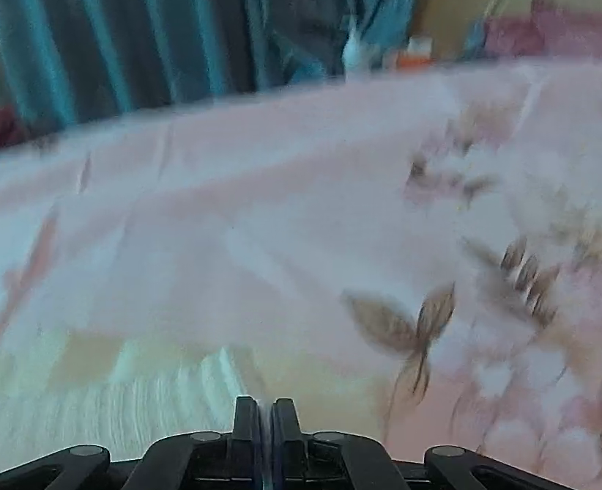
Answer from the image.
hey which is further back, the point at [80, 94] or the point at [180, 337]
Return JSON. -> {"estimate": "point at [80, 94]"}
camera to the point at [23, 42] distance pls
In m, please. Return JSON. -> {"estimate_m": 1.314}
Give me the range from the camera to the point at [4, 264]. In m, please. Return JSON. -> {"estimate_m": 0.278}
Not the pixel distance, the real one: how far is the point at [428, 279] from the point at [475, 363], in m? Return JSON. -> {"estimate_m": 0.048}
